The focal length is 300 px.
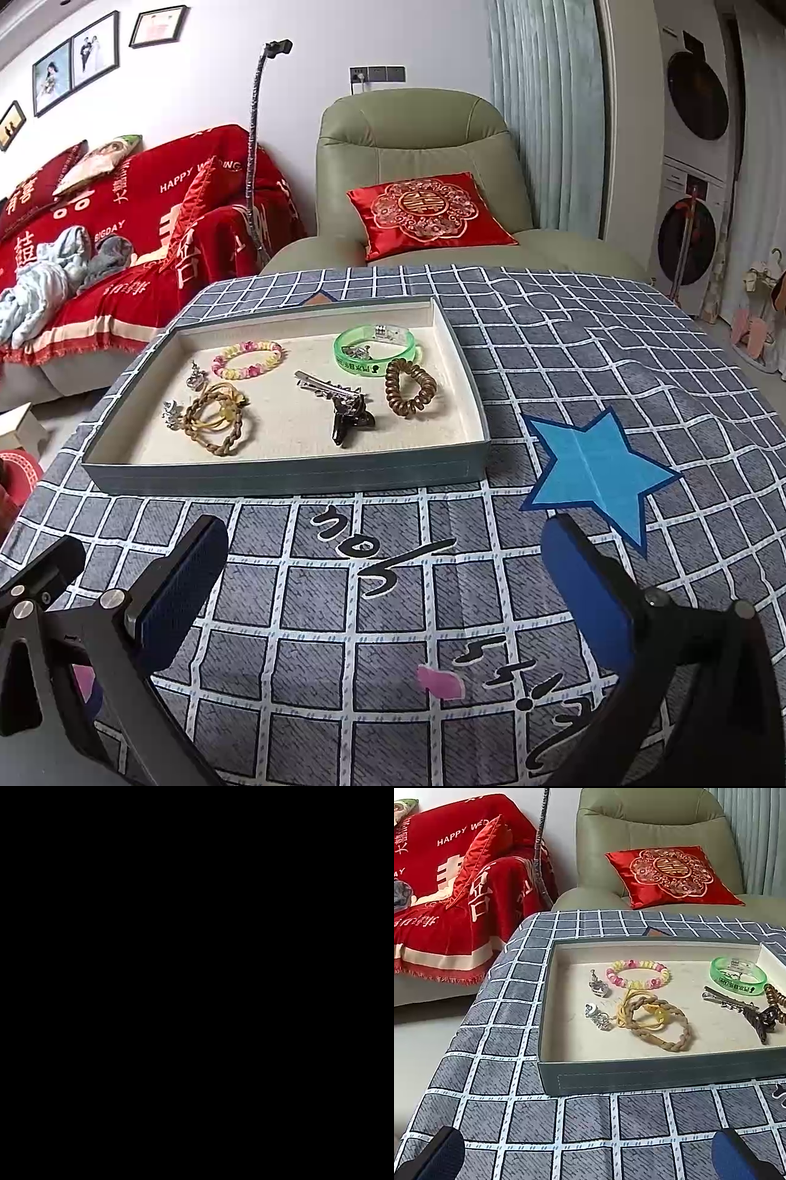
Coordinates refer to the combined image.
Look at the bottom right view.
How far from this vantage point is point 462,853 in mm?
1348

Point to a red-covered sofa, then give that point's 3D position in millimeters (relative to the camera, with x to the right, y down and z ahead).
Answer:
[401,873], at (-1002, -659, 1322)

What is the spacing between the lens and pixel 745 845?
125.3 cm

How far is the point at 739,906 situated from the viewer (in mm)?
940

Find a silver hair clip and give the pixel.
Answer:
(729,999)

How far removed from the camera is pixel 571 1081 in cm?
19.8

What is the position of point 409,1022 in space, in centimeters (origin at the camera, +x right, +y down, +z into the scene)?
(-85.1, 14.4, 121.3)

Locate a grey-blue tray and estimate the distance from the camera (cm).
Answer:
(681, 1073), 19.9 cm

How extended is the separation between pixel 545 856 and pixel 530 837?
141 mm

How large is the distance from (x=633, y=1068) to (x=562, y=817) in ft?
5.509

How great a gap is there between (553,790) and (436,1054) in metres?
1.508

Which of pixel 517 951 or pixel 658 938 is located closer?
pixel 658 938

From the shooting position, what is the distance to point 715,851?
4.044ft

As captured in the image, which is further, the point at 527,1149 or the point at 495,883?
the point at 495,883

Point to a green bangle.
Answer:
(738, 972)

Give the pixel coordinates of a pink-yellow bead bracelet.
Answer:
[638,974]

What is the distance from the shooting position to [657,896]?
0.954m

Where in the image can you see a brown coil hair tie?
[784,1005]

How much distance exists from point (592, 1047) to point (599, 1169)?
0.109 metres

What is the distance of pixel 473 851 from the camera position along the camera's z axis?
1014 millimetres

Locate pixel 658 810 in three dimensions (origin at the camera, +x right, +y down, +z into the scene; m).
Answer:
(0.309, -0.828, 1.203)

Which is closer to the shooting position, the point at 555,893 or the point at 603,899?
the point at 603,899

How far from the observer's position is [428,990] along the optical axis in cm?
105.2
